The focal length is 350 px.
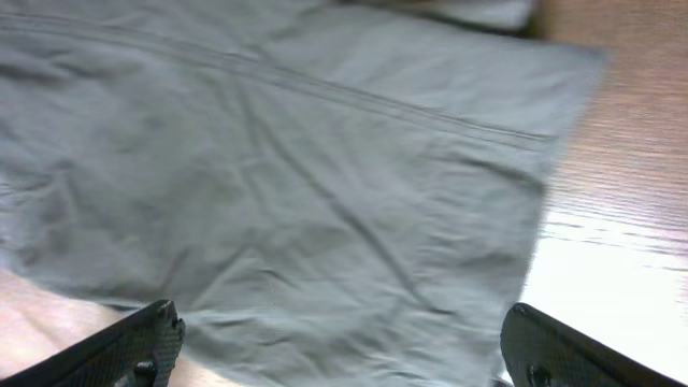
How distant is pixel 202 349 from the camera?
0.324 metres

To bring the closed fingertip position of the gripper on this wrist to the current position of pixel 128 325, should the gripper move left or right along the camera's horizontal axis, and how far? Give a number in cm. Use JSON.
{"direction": "left", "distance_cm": 4.6}

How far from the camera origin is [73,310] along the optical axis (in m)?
0.359

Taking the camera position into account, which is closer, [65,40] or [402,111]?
[402,111]

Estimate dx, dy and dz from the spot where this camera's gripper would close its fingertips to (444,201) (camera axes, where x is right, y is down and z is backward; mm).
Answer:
(66, -29, -127)

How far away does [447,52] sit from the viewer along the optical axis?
0.633ft

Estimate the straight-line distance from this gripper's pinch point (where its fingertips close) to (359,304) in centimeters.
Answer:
17.9

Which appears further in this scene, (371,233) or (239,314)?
(239,314)

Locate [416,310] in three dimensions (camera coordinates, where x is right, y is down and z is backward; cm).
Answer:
(5.5, 8.6, -25.4)

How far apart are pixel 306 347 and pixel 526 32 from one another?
0.898 ft

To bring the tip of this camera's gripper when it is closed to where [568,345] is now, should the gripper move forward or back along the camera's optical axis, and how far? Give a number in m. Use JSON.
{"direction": "back", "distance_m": 0.025}

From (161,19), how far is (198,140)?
81 mm

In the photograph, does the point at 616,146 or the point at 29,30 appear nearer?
the point at 616,146

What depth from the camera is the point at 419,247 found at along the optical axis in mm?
237

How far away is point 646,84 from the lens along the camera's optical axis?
0.175m

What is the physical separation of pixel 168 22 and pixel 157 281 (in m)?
0.214

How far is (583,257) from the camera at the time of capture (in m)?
0.212

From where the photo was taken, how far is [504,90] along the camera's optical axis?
192mm

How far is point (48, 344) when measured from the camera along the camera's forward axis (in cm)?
39.2

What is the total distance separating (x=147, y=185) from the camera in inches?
10.92

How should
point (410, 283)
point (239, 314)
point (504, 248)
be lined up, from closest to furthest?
1. point (504, 248)
2. point (410, 283)
3. point (239, 314)

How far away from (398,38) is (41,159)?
12.31 inches

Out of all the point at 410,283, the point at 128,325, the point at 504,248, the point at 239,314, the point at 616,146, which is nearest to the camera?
the point at 128,325

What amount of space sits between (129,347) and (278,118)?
0.584ft

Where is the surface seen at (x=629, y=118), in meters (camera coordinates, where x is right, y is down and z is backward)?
(0.152, -0.039, -0.182)

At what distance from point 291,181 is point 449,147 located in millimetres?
107

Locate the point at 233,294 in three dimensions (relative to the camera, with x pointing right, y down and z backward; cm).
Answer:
(-9.0, 8.6, -29.4)
